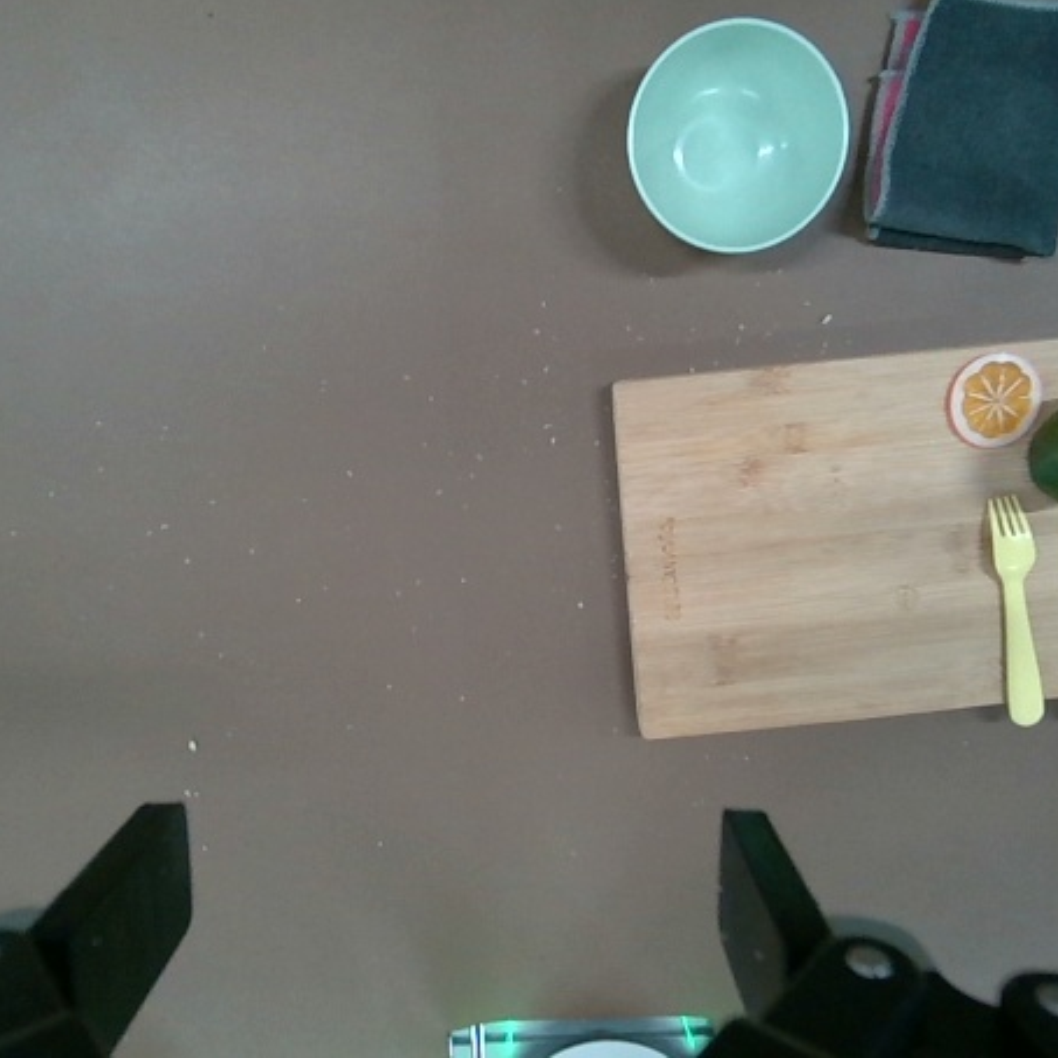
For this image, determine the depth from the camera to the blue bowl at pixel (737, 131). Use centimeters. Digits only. 51.6
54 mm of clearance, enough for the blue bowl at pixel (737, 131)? Nope
